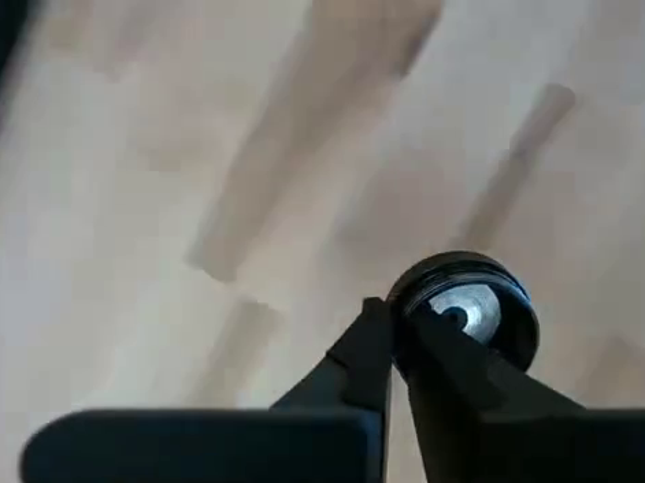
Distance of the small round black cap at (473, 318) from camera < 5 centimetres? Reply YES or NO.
NO
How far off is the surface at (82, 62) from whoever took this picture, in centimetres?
Close to 18 centimetres.
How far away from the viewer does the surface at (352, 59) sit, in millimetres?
157 millimetres or so.
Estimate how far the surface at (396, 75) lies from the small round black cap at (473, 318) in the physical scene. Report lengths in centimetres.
Around 9 centimetres.
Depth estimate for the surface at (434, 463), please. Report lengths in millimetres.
Somewhere near 75 millimetres.
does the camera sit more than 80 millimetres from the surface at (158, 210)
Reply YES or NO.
YES
